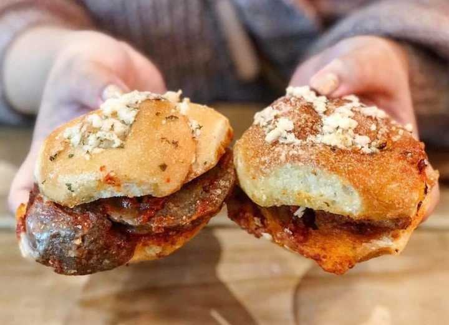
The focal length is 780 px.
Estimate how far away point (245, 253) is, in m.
0.38
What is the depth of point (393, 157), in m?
0.28
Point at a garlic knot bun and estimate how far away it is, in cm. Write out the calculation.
Position in the image: (330, 178)
Edges: (235, 155), (426, 200)
Apparent span = sqrt((426 - 235)^2 + (200 - 155)^2) = 196 px
Physical span ≈ 7.3 cm
Depth = focal length * physical span / apparent span = 780 * 7.3 / 196 = 29.1 cm
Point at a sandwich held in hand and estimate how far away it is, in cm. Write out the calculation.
Position in the image: (125, 183)
Edges: (20, 245), (228, 123)
Apparent span = sqrt((228 - 20)^2 + (245 - 123)^2) = 241 px
Physical span ≈ 9.0 cm
Depth = focal length * physical span / apparent span = 780 * 9.0 / 241 = 29.1 cm
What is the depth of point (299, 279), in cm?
36.6
